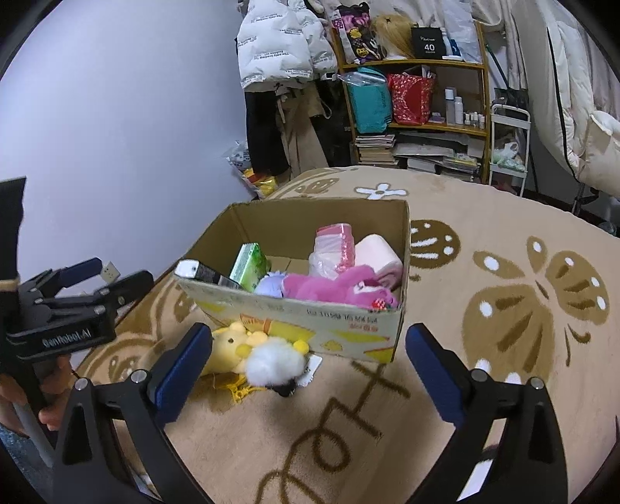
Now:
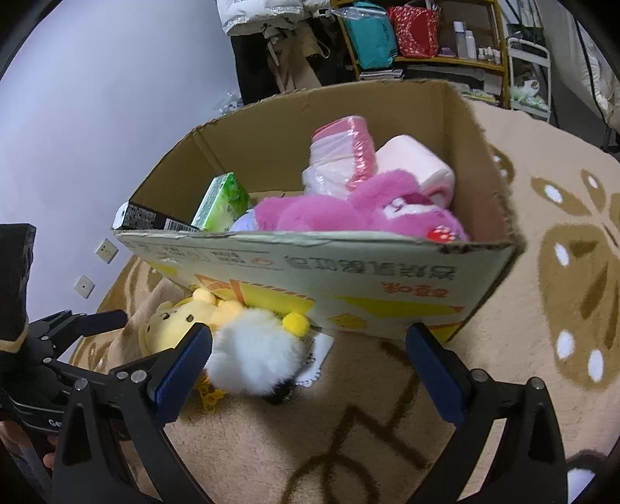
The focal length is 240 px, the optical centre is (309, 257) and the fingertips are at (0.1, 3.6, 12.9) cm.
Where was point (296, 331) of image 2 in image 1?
[302, 350]
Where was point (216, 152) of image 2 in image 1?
[244, 224]
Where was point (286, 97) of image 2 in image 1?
[301, 199]
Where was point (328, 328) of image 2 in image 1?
[319, 352]
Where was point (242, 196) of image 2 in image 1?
[263, 261]
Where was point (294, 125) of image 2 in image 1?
[305, 218]
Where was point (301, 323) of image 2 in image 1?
[304, 346]
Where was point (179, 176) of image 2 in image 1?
[219, 241]
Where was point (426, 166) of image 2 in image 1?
[384, 258]
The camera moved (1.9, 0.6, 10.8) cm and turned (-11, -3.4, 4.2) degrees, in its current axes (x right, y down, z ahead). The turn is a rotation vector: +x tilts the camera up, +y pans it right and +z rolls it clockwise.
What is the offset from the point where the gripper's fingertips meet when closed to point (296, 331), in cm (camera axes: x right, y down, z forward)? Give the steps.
In image 1: (302, 350)
Lens distortion: too large to triangulate
Estimated depth ≈ 13.6 cm
Right of the camera = (x − centre x) × depth ÷ focal length = (296 − 309) × 13.6 ÷ 240 = -0.7 cm
Down from the camera = (y − centre y) × depth ÷ focal length = (331 − 257) × 13.6 ÷ 240 = 4.2 cm
Offset = (right, down, depth) − fingertips = (-0.7, 4.2, 13.6) − (0.1, 3.6, 12.9) = (-0.8, 0.6, 0.7) cm
Between the fingers? yes
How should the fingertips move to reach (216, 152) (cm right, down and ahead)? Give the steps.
In image 1: (244, 224)
Lens distortion: too large to triangulate
Estimated depth ≈ 23.0 cm
Right of the camera ≈ -10.1 cm
Down from the camera ≈ -11.5 cm
Offset = (right, down, depth) − fingertips = (-10.1, -11.5, 23.0) − (0.1, 3.6, 12.9) = (-10.2, -15.1, 10.1) cm
Between the fingers? no
